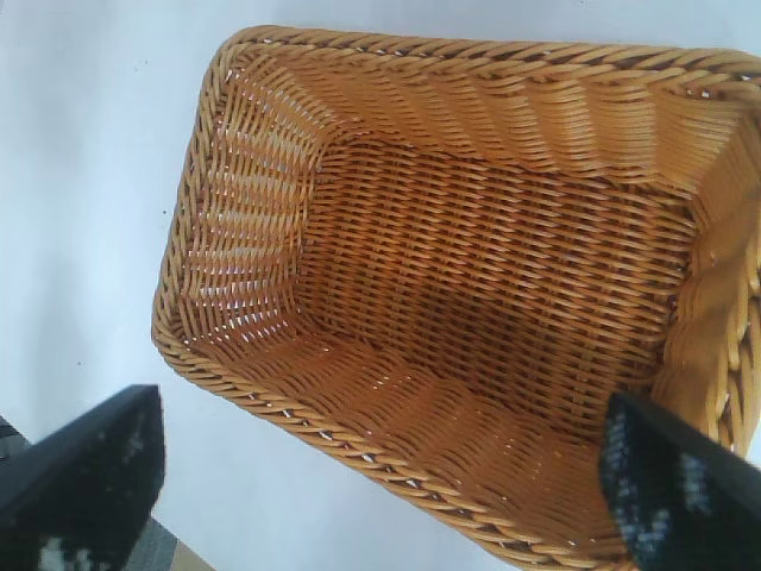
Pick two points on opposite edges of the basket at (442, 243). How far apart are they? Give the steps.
Physical size ~ 19.3 cm
Edge pixels: (447, 524), (472, 41)
Size in the image = sqrt((472 - 447)**2 + (524 - 41)**2) = 484 px
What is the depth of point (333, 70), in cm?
30.4
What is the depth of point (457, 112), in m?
0.293
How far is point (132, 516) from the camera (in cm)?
10.8
